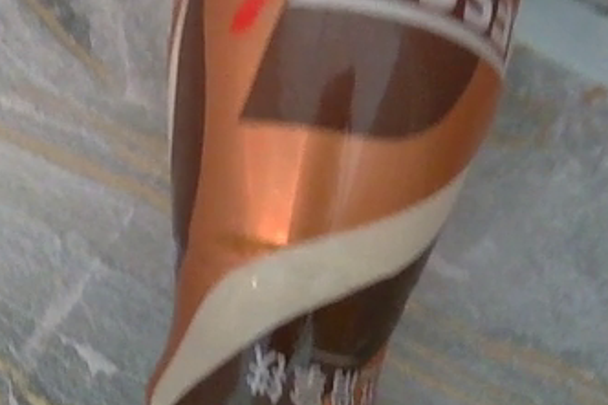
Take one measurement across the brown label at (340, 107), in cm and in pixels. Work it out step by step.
True span ≈ 4.9 cm
Edge pixels: (171, 77), (483, 133)
Apparent span = √((483 − 171)² + (133 − 77)²) = 317 px
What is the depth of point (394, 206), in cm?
10.2
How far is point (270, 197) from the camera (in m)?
0.102
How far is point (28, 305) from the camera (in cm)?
13.9
